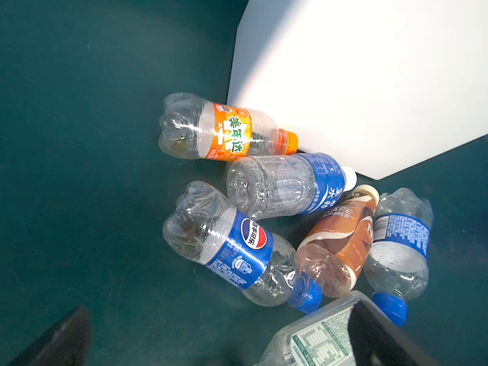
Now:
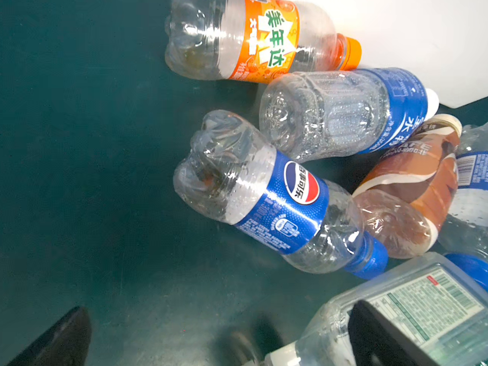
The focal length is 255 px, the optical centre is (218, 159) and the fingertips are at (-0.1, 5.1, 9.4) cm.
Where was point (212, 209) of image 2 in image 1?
[190, 252]
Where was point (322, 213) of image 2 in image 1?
[268, 256]
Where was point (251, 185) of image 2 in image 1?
[217, 234]
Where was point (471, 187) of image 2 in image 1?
[385, 240]
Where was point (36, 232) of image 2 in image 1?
[52, 270]
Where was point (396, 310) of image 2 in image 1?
[326, 334]
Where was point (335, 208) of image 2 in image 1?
[277, 253]
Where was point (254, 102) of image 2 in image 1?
[223, 175]
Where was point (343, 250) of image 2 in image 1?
[284, 285]
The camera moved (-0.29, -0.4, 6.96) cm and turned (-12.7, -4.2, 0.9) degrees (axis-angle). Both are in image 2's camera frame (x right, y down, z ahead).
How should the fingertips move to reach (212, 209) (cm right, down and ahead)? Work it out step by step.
Match in image 1: (190, 252)
Lens distortion: small, but non-square pixels can throw off triangulation
Estimated depth ≈ 14.3 cm
Right of the camera ≈ -0.3 cm
Down from the camera ≈ 2.6 cm
From the fingertips = (right, down, depth) - fingertips = (-0.3, 2.6, 14.3) - (-0.1, 5.1, 9.4) = (-0.2, -2.5, 4.9) cm
If I closed now, would that point be between the fingertips? no
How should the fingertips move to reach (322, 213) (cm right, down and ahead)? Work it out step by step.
Match in image 1: (268, 256)
Lens distortion: small
With the camera's turn undone = (268, 256) rotated by (12.7, 4.2, -0.9) degrees = (285, 196)
Shift in x = 285 - 322 = -37 px
Pixels from centre = 285 - 218 = 67 px
Depth = (focal length × move right - pixels from centre × move ahead) / shift = (255 × (-0.29) - 67 × 6.96) / (-37) = (-73.95 - 466.32) / (-37) = -540.27 / (-37) = 14.6 cm
Right of the camera ≈ 6.0 cm
Down from the camera ≈ 2.9 cm
From the fingertips = (right, down, depth) - fingertips = (6.0, 2.9, 14.6) - (-0.1, 5.1, 9.4) = (6.1, -2.2, 5.2) cm
If I closed now, would that point be between the fingertips? no
